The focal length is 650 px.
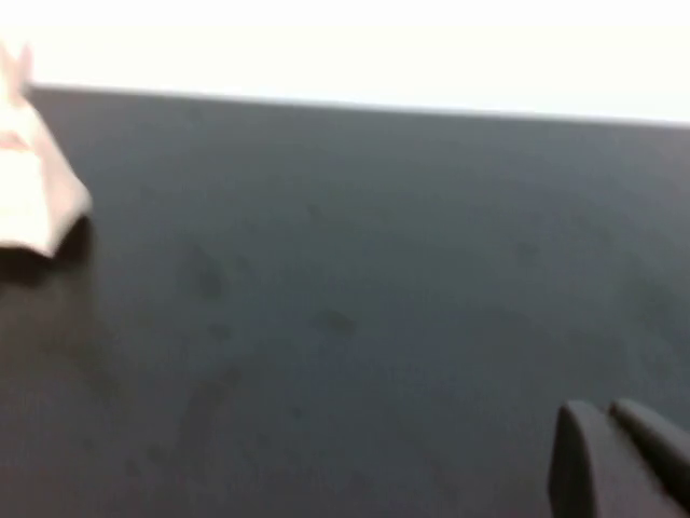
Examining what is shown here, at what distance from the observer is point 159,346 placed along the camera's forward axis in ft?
1.119

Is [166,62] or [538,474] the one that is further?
[166,62]

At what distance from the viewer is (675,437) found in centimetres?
10.0

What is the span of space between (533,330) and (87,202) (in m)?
0.296

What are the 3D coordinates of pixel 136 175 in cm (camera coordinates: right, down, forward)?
(-14.9, -7.1, 47.5)

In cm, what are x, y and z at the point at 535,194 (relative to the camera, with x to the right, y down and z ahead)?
(14.6, -5.9, 49.7)

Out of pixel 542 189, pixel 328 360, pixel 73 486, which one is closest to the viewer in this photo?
pixel 73 486

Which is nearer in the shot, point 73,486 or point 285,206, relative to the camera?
point 73,486

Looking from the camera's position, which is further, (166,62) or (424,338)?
(166,62)

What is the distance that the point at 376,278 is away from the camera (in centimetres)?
40.1

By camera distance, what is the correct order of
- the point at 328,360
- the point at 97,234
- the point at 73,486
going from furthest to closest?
the point at 97,234 > the point at 328,360 > the point at 73,486

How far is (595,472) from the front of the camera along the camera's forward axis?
0.092 metres

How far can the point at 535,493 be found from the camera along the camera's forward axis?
0.288 meters

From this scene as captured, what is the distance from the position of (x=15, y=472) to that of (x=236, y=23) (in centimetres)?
42.5

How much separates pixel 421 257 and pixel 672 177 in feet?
0.837

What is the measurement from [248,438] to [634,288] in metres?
0.261

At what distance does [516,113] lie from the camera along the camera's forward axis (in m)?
0.615

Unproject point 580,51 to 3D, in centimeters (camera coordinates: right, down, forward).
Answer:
(21.3, -19.9, 59.2)

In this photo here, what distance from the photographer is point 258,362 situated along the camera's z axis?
338 mm

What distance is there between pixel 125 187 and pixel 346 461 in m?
0.270

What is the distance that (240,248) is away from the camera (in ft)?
1.359

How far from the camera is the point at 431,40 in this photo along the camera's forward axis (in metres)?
0.585

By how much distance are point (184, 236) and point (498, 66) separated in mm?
343
